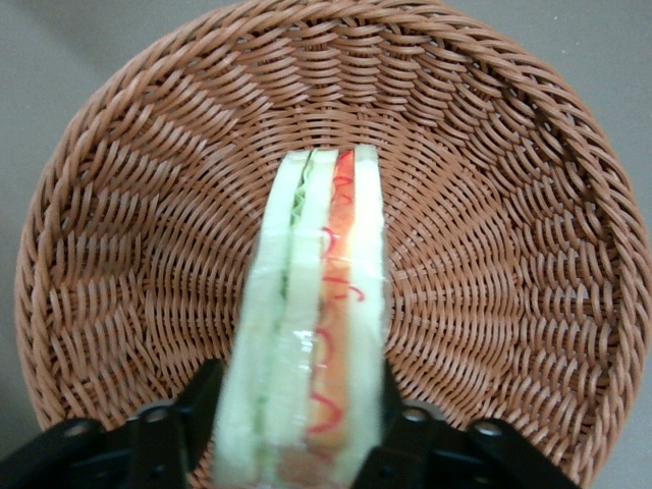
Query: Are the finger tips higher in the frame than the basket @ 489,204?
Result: No.
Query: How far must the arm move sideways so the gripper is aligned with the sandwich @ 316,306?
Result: 0.3 inches right.
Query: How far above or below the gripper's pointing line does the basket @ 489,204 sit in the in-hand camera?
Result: 2.7 inches up.
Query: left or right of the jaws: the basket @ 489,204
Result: Right.
